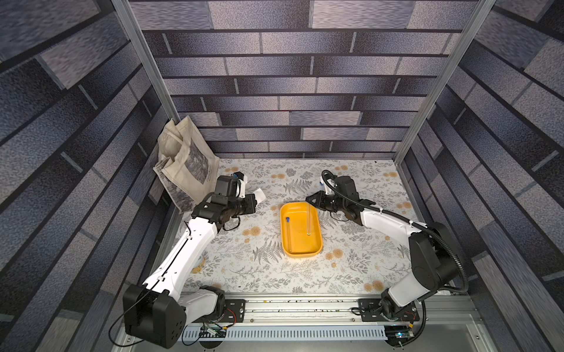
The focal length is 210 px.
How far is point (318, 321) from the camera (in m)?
0.747
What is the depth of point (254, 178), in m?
1.148
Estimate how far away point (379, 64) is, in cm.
88.2
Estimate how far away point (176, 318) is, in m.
0.421
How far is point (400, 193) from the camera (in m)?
1.083
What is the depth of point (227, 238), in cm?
93.2
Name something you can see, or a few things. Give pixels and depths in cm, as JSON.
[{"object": "aluminium base rail", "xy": [279, 312], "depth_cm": 76.7}]
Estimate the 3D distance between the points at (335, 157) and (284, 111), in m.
0.432
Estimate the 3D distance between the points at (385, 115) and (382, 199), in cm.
42.4
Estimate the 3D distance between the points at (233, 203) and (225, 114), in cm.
57.4
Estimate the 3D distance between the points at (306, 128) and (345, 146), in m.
0.271
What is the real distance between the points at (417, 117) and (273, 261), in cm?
96.0
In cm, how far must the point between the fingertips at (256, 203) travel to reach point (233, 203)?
16.3
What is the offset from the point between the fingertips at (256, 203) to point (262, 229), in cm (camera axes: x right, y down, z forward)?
0.5, 13.5, 15.0
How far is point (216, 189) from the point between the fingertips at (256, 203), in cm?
23.2
